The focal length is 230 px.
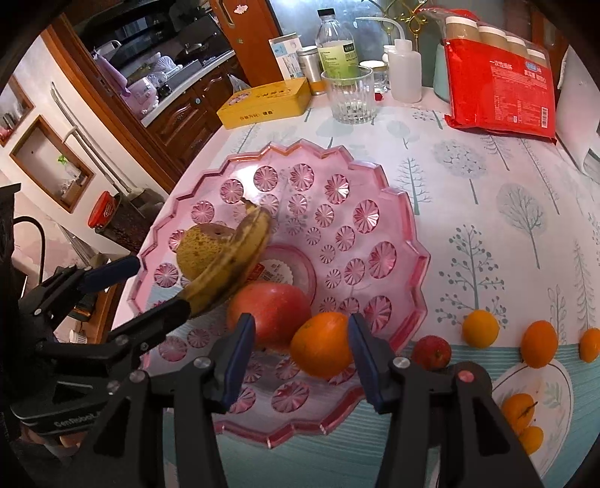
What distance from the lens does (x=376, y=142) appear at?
291mm

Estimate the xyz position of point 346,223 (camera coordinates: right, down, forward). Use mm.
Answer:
(42, -33, 209)

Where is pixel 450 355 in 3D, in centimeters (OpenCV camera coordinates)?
(11.7, 7.6, 14.1)

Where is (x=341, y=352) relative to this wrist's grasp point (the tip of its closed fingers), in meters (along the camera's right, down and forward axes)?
(0.019, 0.010, -0.023)

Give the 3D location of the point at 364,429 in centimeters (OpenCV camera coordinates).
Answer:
(5.5, 14.7, 15.2)

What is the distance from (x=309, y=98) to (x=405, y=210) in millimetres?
383

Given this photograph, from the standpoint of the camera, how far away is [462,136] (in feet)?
0.85

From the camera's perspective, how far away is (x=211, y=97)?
3.825ft

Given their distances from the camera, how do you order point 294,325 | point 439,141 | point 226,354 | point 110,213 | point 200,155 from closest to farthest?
point 226,354, point 294,325, point 439,141, point 200,155, point 110,213

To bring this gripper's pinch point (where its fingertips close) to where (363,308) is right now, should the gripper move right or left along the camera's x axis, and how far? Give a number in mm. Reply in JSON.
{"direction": "right", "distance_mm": 46}

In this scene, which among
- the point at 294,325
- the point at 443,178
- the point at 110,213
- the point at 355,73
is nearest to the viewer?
the point at 294,325

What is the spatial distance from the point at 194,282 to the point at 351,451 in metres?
0.20

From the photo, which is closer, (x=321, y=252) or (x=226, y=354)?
(x=226, y=354)

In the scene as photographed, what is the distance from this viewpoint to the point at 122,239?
975mm

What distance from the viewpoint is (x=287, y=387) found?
15.2 centimetres

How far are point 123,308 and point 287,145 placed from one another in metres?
0.38

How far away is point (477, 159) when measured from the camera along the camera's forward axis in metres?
0.23

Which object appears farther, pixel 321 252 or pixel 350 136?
pixel 350 136

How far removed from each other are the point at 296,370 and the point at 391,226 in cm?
13.4

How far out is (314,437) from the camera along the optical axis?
0.520 ft

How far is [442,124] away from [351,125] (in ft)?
0.52

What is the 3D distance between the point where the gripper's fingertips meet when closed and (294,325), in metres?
0.03

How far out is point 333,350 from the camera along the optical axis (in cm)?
10.4

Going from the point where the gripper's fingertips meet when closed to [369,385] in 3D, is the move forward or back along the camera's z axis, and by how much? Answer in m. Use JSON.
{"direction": "back", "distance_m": 0.054}

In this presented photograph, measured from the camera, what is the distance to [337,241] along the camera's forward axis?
0.22 m

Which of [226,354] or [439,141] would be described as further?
[439,141]

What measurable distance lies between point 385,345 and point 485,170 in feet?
0.99
